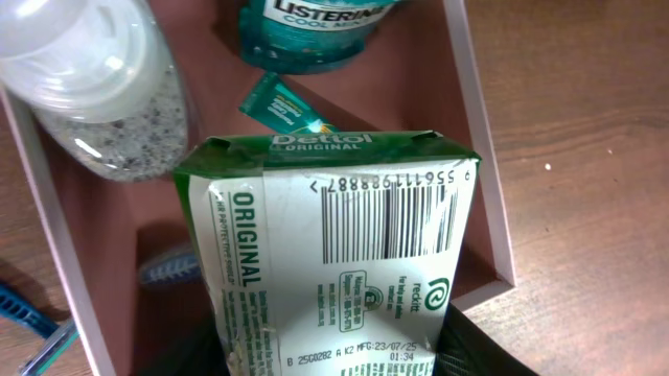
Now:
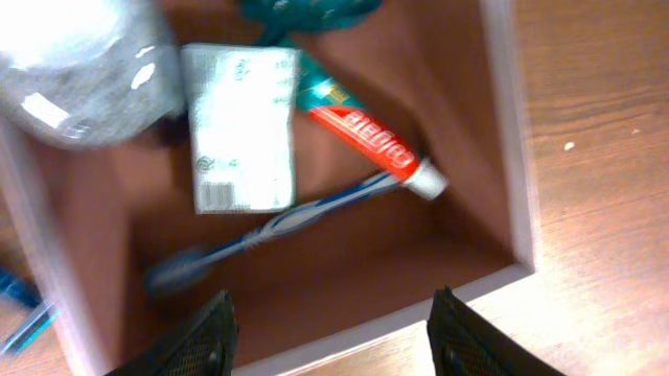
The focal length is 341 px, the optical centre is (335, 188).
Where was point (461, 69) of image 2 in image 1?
[439, 104]
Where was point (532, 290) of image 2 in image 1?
[522, 305]
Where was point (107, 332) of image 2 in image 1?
[123, 354]
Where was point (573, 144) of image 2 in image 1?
[551, 165]
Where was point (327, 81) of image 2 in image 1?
[318, 121]
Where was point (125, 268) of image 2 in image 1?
[137, 295]
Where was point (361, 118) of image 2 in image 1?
hidden
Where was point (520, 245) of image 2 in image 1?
[499, 263]
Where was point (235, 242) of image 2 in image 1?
hidden
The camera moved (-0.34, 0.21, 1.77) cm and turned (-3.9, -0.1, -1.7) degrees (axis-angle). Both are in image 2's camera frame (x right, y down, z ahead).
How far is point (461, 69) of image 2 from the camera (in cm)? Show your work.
Match in image 1: (439, 104)
Lens distortion: small
Without the rotation = (439, 104) rotated by (3.9, 0.1, 1.7) degrees = (444, 82)
Parallax in x = 444 − 461 = -17 px
Pixels from centre = 444 − 335 = 109 px
Depth = (focal length × move right − pixels from centre × move ahead) ÷ parallax = (341 × (-0.34) − 109 × 1.77) ÷ (-17) = (-115.94 − 192.93) ÷ (-17) = -308.87 ÷ (-17) = 18.2 cm
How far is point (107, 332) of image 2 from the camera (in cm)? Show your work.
Match in image 1: (123, 354)
Lens distortion: small
Without the rotation = (123, 354) rotated by (3.9, 0.1, 1.7) degrees = (126, 320)
Parallax in x = 126 − 107 = 19 px
Pixels from centre = 126 − 335 = -209 px
Depth = (focal length × move right − pixels from centre × move ahead) ÷ parallax = (341 × (-0.34) − (-209) × 1.77) ÷ 19 = (-115.94 − (-369.93)) ÷ 19 = 253.99 ÷ 19 = 13.4 cm
